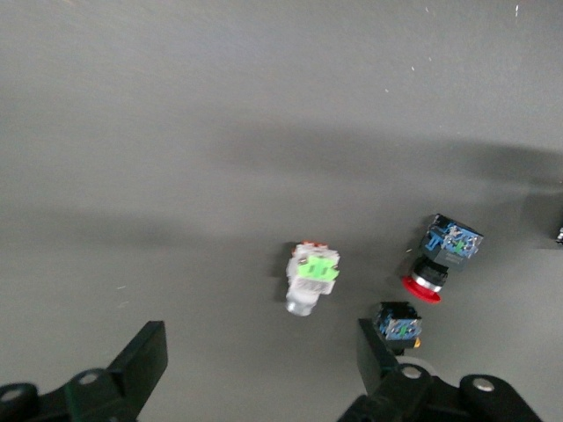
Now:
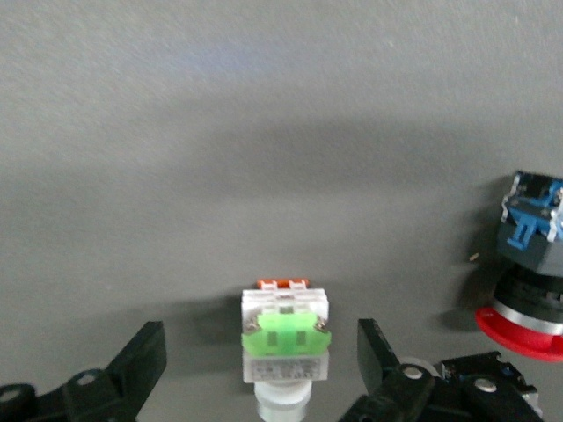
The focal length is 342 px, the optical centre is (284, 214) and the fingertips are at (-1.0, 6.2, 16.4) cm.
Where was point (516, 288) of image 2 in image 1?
[424, 268]
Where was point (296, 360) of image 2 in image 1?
[319, 282]
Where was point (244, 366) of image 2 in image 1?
[293, 280]
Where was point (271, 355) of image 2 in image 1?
[308, 276]
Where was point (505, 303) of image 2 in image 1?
[417, 274]
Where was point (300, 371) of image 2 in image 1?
[319, 287]
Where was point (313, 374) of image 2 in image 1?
[324, 290]
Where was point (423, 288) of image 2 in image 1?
[381, 261]
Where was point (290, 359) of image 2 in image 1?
[316, 280]
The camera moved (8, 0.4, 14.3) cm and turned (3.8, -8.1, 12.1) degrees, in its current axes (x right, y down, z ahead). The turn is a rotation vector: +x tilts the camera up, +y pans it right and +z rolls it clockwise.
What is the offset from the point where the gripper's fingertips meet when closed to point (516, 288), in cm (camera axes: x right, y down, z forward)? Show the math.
Same point in image 1: (424, 268)
Lens distortion: small, but the shift is too small to rely on once the turn is undone
Depth ≈ 14.8 cm
Right of the camera ≈ 10.2 cm
Down from the camera ≈ 3.2 cm
From the fingertips = (right, down, depth) - fingertips = (10.2, 3.2, 14.8) - (-1.0, 6.2, 16.4) = (11.2, -3.0, -1.6) cm
If I closed now, would that point be between the fingertips? no
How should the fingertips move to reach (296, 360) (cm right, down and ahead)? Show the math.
Same point in image 1: (319, 282)
Lens distortion: small
Without the rotation = (319, 282) rotated by (-3.8, 8.1, -12.1) degrees = (386, 294)
Shift in x = 386 - 296 = 90 px
Pixels from centre = 386 - 284 = 102 px
Depth = (focal length · move right - pixels from centre · move ahead) / shift = (342 · 8 - 102 · 14.3) / 90 = (2736 - 1458.6) / 90 = 1277.4 / 90 = 14.2 cm
Right of the camera = (x - centre x) · depth / focal length = (296 - 284) · 14.2 / 342 = 0.5 cm
Down from the camera = (y - centre y) · depth / focal length = (360 - 214) · 14.2 / 342 = 6.1 cm
From the fingertips = (right, down, depth) - fingertips = (0.5, 6.1, 14.2) - (-1.0, 6.2, 16.4) = (1.5, -0.1, -2.2) cm
If I closed now, would that point be between the fingertips? yes
